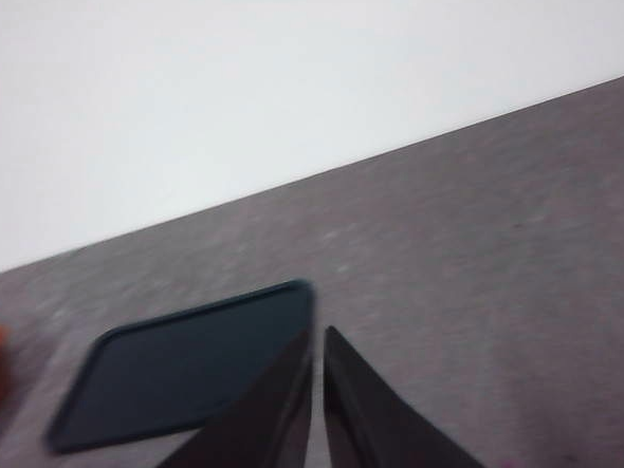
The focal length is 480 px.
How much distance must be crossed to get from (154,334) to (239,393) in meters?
0.170

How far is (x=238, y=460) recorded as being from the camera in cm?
6.9

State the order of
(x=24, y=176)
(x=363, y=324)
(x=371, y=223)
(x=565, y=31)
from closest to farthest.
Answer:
1. (x=363, y=324)
2. (x=371, y=223)
3. (x=565, y=31)
4. (x=24, y=176)

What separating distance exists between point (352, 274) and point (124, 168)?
468 mm

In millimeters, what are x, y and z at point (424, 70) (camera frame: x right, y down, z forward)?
(163, -238, 691)

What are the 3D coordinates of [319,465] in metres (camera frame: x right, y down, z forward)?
(0.006, 0.166, 0.344)

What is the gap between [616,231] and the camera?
0.439 m

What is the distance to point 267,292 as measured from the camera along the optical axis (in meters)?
0.533

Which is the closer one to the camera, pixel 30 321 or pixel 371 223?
pixel 371 223

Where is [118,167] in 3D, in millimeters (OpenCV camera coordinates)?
(-316, -109, 785)

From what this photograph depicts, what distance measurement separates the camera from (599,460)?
283 mm

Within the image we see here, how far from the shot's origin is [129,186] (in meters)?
0.801

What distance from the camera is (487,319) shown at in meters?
0.403

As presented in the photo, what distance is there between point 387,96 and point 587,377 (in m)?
0.494

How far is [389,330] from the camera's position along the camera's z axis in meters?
0.430

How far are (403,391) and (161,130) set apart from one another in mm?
565

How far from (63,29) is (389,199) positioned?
0.521 metres

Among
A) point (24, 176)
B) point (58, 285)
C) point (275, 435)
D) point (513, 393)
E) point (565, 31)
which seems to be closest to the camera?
point (275, 435)

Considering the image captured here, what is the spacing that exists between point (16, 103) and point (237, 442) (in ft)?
2.727

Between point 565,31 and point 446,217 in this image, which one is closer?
point 446,217

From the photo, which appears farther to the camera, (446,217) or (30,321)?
(30,321)

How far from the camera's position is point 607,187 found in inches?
19.57

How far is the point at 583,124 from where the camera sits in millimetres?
621
